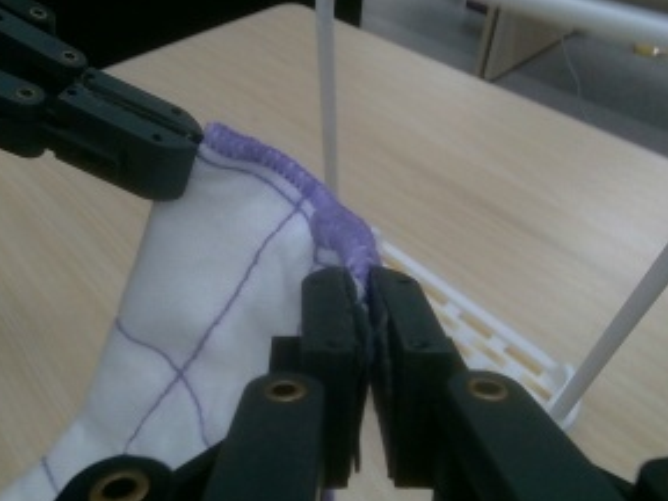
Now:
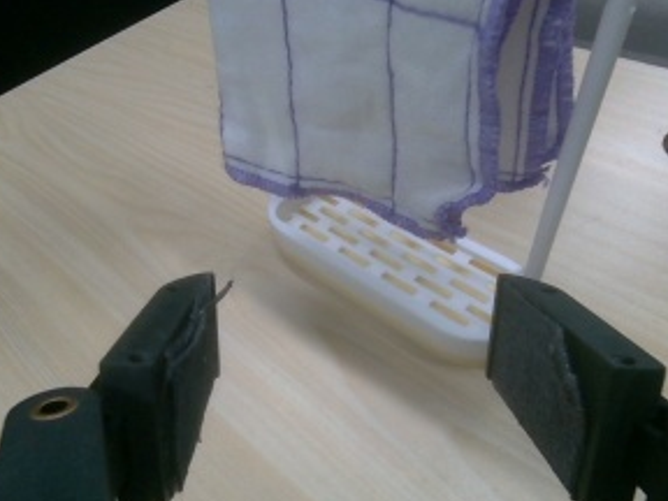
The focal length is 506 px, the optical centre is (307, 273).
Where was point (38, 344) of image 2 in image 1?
[59, 368]
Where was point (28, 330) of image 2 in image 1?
[51, 351]
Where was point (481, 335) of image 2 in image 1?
hidden
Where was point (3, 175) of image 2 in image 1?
[38, 179]
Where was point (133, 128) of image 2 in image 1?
hidden
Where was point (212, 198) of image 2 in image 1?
hidden
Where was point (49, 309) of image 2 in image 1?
[74, 332]
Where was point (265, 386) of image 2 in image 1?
hidden
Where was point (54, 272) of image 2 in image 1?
[82, 292]
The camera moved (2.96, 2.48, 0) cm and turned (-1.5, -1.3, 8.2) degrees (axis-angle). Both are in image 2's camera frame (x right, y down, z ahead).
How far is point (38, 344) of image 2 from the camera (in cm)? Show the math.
Match in image 1: (59, 368)
Lens distortion: small
Without the rotation = (59, 368) rotated by (1.5, 1.3, -8.2) degrees = (89, 386)
Disparity in x = 89 - 38 = 51 px
Pixels from centre = 89 - 307 = -218 px
Depth = (focal length * move right - pixels from centre * move ahead) / disparity = (506 * 2.96 - (-218) * 0) / 51 = (1497.76 - 0) / 51 = 1497.76 / 51 = 29.4 cm
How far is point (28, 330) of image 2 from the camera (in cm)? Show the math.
Match in image 1: (51, 351)
Lens distortion: small
Without the rotation = (51, 351) rotated by (1.5, 1.3, -8.2) degrees = (79, 371)
Disparity in x = 79 - 28 = 51 px
Pixels from centre = 79 - 307 = -228 px
Depth = (focal length * move right - pixels from centre * move ahead) / disparity = (506 * 2.96 - (-228) * 0) / 51 = (1497.76 - 0) / 51 = 1497.76 / 51 = 29.4 cm
